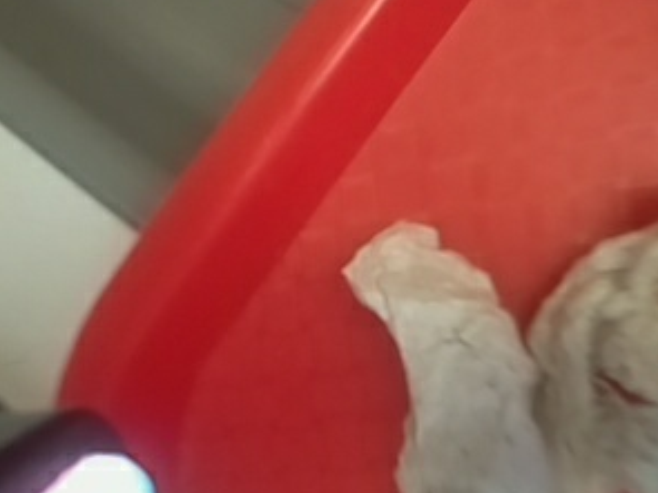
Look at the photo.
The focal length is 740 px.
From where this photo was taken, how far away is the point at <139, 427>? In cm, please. About 12.4 cm
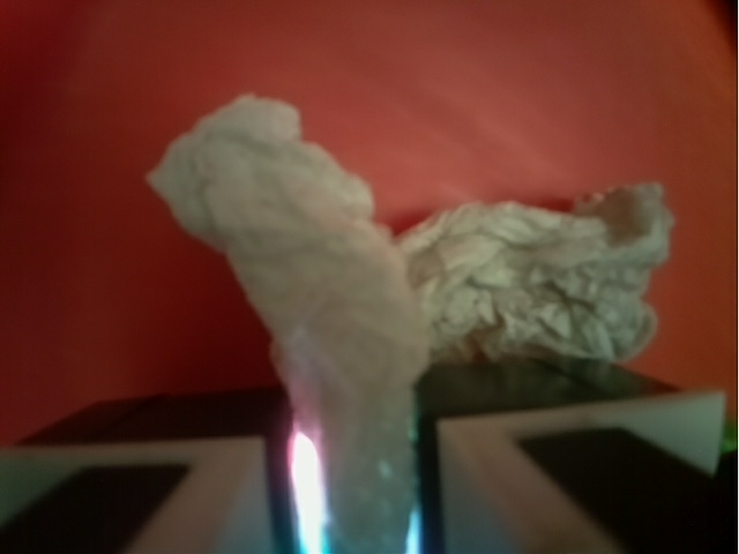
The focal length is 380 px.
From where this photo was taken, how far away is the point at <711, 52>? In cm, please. About 7.7 cm
